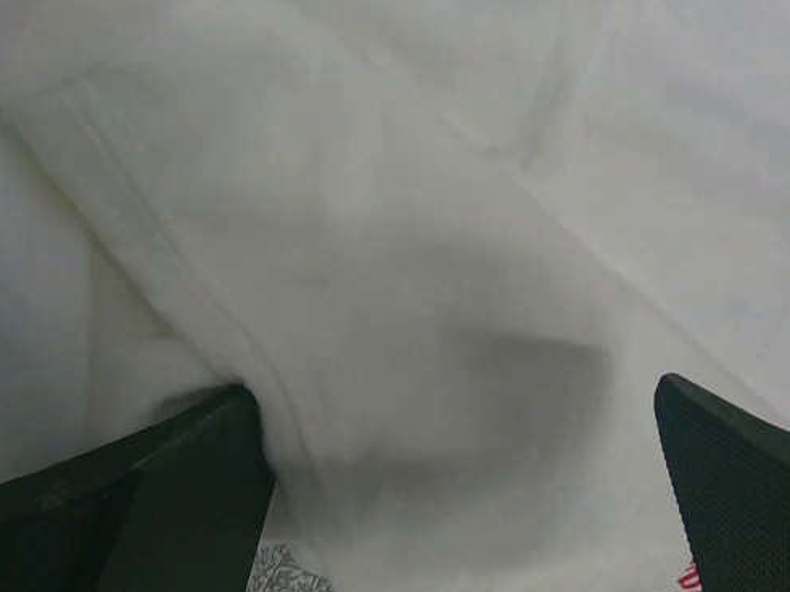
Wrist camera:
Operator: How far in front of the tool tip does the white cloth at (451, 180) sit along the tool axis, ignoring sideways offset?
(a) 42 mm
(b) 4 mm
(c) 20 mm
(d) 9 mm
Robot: a
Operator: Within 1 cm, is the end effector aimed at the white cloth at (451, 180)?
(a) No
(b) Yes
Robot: a
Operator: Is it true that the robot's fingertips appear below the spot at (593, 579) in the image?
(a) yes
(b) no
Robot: b
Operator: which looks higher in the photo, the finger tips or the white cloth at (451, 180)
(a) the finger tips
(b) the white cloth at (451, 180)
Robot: b
